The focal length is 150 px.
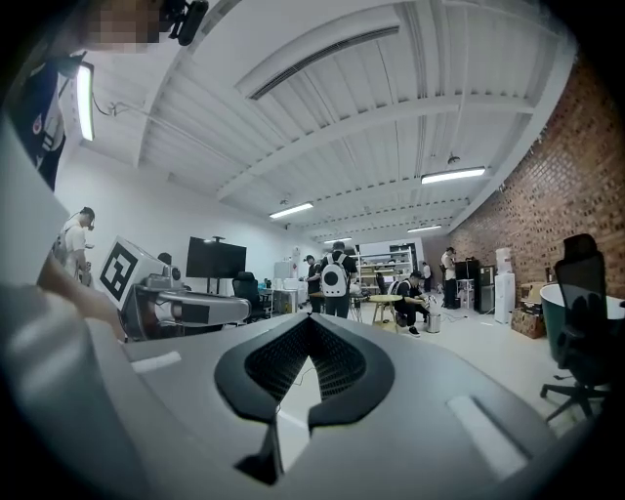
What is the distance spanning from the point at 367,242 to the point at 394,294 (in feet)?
10.378

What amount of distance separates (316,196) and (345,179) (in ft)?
2.894

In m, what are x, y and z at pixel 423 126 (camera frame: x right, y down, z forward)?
(1.487, -1.574, 1.366)

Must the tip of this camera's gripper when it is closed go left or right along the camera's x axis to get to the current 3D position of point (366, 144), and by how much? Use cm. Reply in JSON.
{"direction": "right", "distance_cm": 81.2}

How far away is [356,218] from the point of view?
455.6 cm

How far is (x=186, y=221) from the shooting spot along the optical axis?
7.931ft

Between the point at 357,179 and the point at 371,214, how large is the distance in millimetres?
1892

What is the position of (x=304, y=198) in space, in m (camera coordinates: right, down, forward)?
(-0.191, -1.101, 3.484)

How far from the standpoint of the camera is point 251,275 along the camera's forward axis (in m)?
2.857

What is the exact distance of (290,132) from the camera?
5.545 ft

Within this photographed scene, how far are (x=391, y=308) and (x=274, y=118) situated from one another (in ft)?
10.584

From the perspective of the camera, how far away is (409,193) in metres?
3.095

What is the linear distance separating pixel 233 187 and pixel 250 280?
6.220 ft

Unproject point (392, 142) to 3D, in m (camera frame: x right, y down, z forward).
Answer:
(1.174, -1.499, 1.754)

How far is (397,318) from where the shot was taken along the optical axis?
2534 mm

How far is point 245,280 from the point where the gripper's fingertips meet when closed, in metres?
3.059

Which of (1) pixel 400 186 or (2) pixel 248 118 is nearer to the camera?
(2) pixel 248 118

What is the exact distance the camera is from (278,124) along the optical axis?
5.112ft

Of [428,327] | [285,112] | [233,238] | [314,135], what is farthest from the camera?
[233,238]

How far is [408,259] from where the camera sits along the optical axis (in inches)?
184.86

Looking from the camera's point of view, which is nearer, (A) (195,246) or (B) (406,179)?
(A) (195,246)

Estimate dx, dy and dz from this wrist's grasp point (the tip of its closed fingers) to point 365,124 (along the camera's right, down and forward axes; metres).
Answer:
(0.623, -1.429, 1.259)

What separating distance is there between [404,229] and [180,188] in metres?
6.631

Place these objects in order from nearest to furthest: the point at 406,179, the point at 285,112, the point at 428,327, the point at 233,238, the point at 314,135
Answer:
1. the point at 285,112
2. the point at 314,135
3. the point at 428,327
4. the point at 406,179
5. the point at 233,238

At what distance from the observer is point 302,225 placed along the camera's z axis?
5359 mm

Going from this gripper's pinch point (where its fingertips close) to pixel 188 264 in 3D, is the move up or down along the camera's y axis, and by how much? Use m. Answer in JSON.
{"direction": "down", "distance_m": 0.289}
